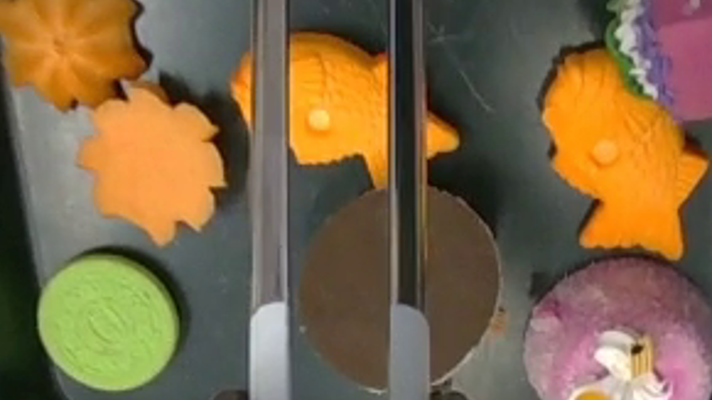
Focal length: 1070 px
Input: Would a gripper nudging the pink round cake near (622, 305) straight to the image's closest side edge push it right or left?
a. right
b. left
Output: a
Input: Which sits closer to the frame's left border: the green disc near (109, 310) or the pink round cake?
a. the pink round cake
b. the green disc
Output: b
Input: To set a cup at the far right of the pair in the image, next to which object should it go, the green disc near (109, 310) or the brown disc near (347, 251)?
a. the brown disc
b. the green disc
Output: a
